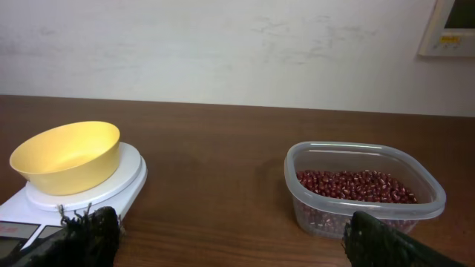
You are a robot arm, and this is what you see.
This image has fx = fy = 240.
Imagine someone sliding the scale at <30, 217> over to the container at <323, 212>. Right or left, in the image? Answer: right
The container at <323, 212> stays put; if you carried the bowl at <64, 159> there, would you move it right or left across the image? Answer: right
The bowl at <64, 159> stays where it is. Does the container at <323, 212> need to move up or down in the image to get there? Answer: up
Does forward motion of 0.3 m put the gripper's fingertips on the far side of the point level with the scale at <30, 217>? Yes or no? Answer: yes
with the bowl at <64, 159> as reference, is the scale at <30, 217> up or down in the image Answer: down
